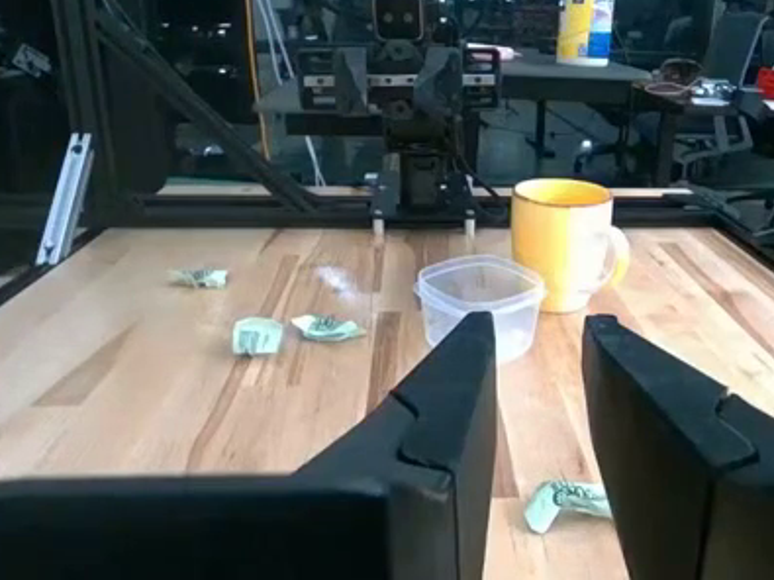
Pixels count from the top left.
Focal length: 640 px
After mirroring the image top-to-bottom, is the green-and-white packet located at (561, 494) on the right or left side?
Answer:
right
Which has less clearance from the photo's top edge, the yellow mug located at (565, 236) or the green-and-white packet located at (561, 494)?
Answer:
the yellow mug
